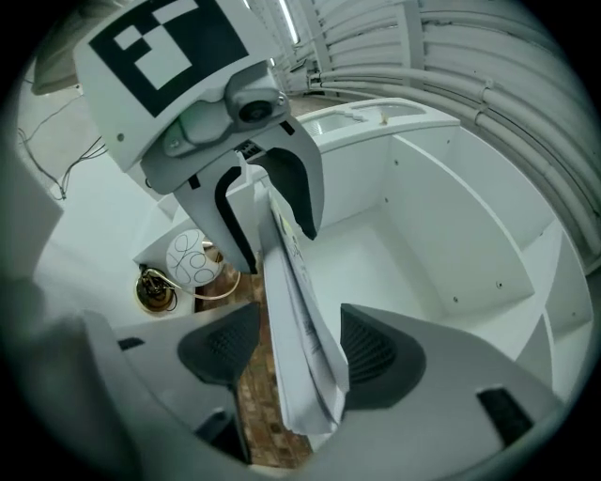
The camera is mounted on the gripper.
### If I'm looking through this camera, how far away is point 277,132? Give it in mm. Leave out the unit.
100

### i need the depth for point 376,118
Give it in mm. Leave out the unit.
261

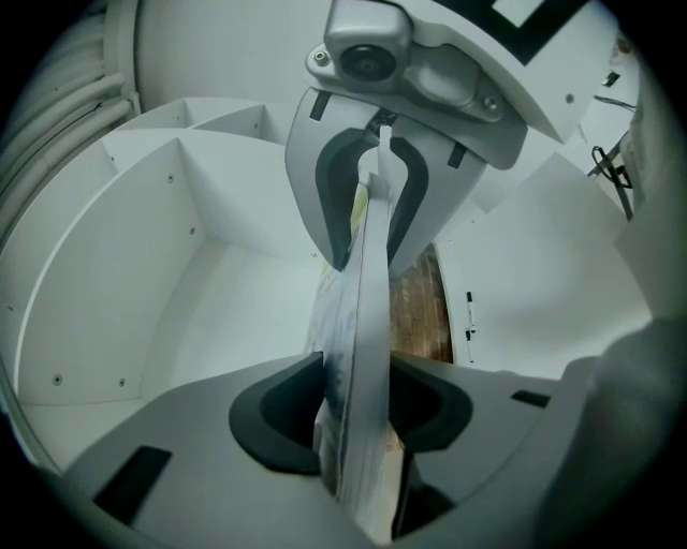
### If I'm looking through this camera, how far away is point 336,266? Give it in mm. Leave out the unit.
115

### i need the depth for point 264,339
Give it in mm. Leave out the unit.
275

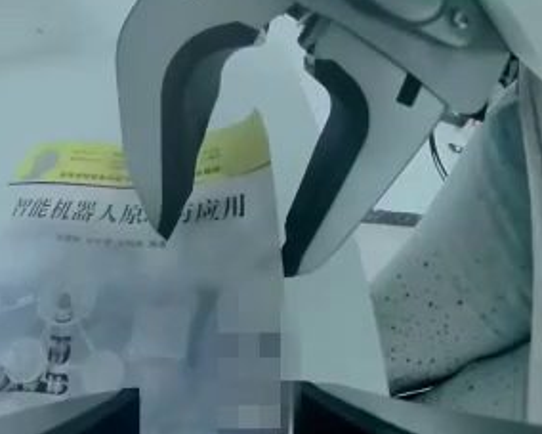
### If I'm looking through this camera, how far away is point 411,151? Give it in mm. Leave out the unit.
119

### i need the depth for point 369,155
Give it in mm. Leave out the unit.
120

